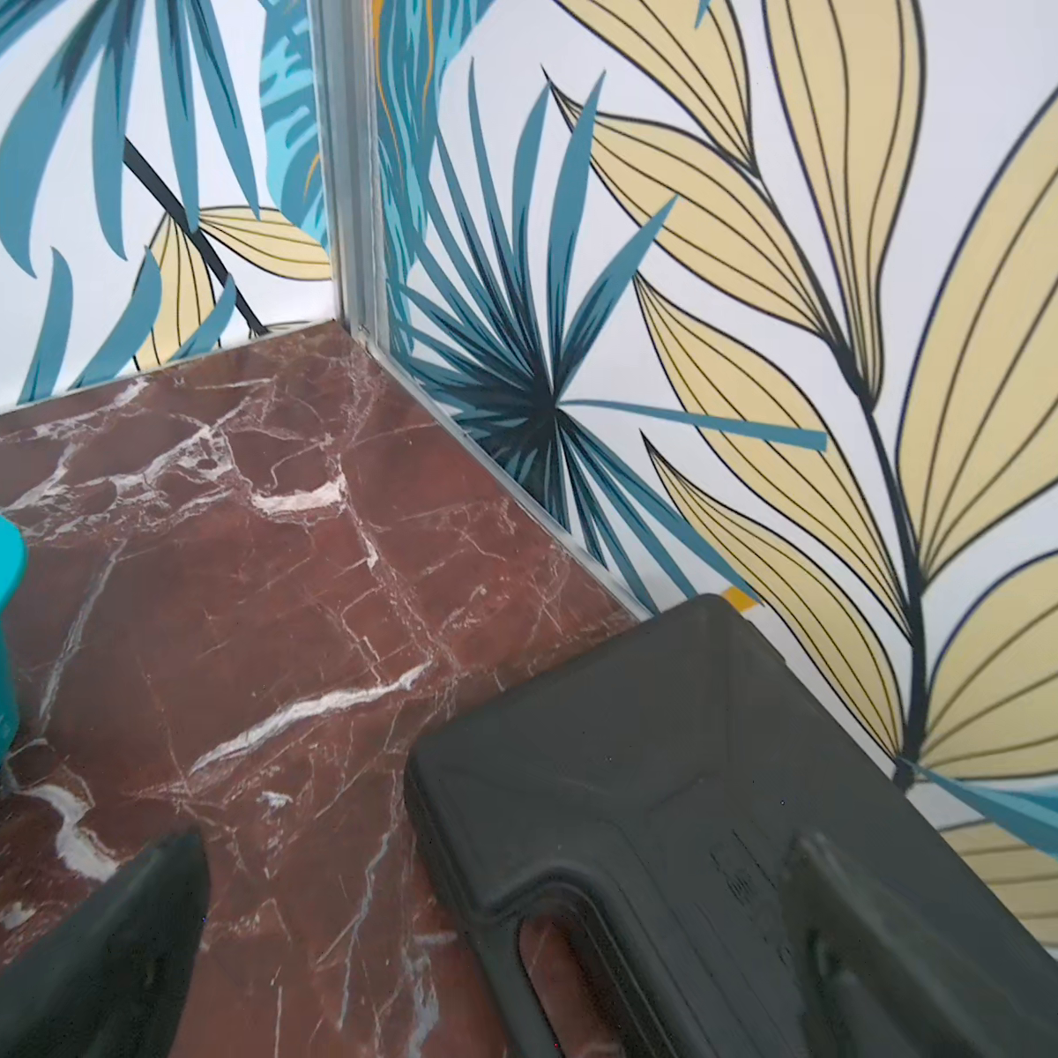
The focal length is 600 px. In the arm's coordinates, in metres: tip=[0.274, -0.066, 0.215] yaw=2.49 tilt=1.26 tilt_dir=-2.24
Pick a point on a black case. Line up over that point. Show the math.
Black case: pixel (613, 802)
Spot straight below the gripper: (446, 1047)
Gap right in the picture ≈ 0.061 m
Gap up in the picture ≈ 0.065 m
Picture right, in the arm's axes = (cos(yaw), sin(yaw)) = (cos(2.49), sin(2.49)) = (-0.795, 0.606)
Picture up, in the arm's axes = (-sin(yaw), cos(yaw)) = (-0.606, -0.795)
Move = gap right * picture right + gap up * picture up = 0.061 * (-0.795, 0.606) + 0.065 * (-0.606, -0.795) = (-0.088, -0.015) m
New position = tip + move = (0.274, -0.066) + (-0.088, -0.015) = (0.186, -0.081) m
Distance to move = sqrt((-0.088)^2 + (-0.015)^2) = 0.089 m
Lined up before moving (within 0.02 m)? 0.089 >= 0.02, so no
